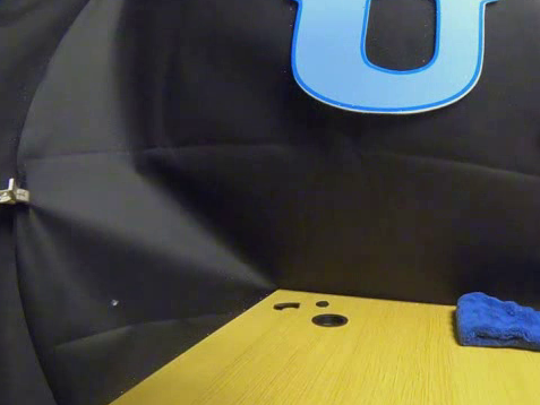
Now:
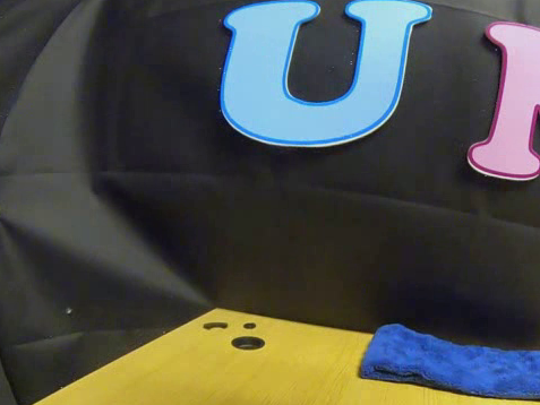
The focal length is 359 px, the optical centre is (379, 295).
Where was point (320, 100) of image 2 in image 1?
[403, 68]
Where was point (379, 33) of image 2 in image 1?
[454, 9]
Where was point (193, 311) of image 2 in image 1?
[254, 294]
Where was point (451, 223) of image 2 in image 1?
[532, 191]
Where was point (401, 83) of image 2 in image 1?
[481, 55]
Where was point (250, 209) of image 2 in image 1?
[325, 180]
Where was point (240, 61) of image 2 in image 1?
[310, 31]
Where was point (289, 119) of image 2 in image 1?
[371, 86]
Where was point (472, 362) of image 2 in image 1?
out of view
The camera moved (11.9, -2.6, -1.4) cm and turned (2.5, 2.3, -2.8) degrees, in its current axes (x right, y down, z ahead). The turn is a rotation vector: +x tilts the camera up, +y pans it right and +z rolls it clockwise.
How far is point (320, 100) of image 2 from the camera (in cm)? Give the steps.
In image 1: (403, 68)
Lens distortion: too large to triangulate
Estimated depth ≈ 46.5 cm
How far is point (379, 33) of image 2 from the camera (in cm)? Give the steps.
In image 1: (454, 9)
Lens distortion: too large to triangulate
Estimated depth ≈ 41.4 cm
